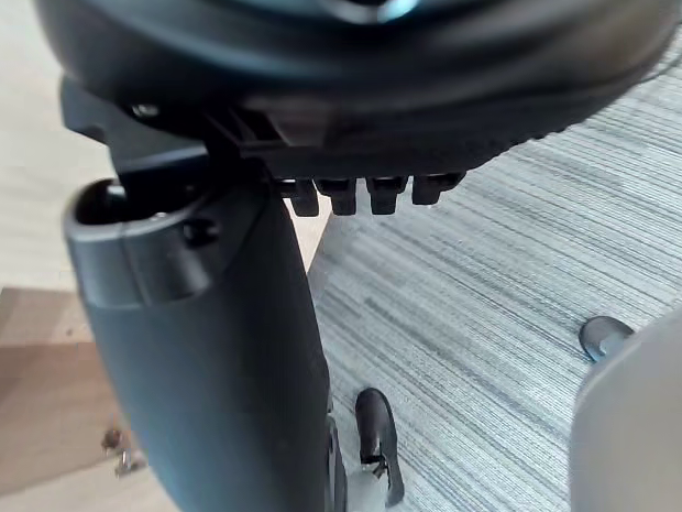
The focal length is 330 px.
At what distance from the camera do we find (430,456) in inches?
22.52

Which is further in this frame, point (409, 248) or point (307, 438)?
point (409, 248)

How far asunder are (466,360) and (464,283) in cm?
13.4

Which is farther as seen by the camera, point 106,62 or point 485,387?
point 485,387

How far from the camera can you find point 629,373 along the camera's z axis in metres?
0.230

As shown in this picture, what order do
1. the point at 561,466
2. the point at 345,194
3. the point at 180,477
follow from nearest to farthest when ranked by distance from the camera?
the point at 180,477 → the point at 345,194 → the point at 561,466

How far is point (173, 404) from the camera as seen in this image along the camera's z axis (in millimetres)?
59

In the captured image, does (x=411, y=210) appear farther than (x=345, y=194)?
Yes

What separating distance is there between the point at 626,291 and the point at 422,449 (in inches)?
16.35

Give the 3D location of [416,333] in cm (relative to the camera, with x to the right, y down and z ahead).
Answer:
(14.1, 14.4, 61.5)

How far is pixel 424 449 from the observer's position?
578 mm

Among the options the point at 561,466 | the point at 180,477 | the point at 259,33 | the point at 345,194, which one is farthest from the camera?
the point at 561,466

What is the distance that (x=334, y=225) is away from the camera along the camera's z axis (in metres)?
0.731

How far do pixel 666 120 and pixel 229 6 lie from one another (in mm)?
705

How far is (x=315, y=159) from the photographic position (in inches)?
2.69

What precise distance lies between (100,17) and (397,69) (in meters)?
0.037

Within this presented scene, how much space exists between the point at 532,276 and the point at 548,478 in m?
0.309

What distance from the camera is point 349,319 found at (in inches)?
26.82

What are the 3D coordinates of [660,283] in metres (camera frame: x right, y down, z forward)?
(0.464, 0.040, 0.465)

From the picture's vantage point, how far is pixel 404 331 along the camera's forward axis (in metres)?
0.625

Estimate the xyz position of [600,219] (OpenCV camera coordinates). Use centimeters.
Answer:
(40.7, -5.7, 51.0)

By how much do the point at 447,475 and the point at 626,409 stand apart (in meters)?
0.432

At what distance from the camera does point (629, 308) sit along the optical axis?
47.7cm
